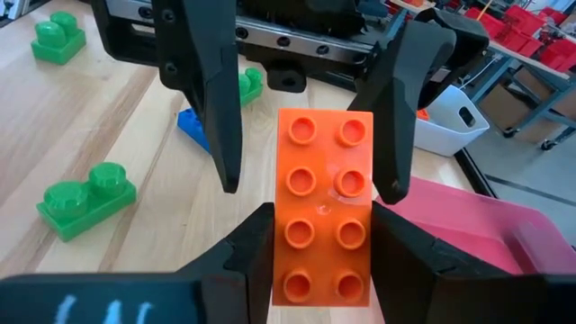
- Before I do anything, I need to know how wide the small green two-stud block near (60, 39) is. Answer in mm.
- 57 millimetres
- Give me the direct distance from the orange block near (325, 136) to the pink tray near (495, 229). Answer in mm.
- 410 millimetres
- How wide is the orange block near (325, 136), so I know how far to open the claw in mm?
- 31 millimetres
- Out of the orange block near (325, 136) and the green brick near (78, 203), which is closer in?
- The orange block
- How far from the camera would you say the small green two-stud block near (60, 39) is in mm?
- 334 millimetres
- Distance of the blue block near (189, 122) from the lens in mm?
- 329 millimetres
- Please tell me the depth of the pink tray as seen from the camera. Answer in mm.
- 392 millimetres
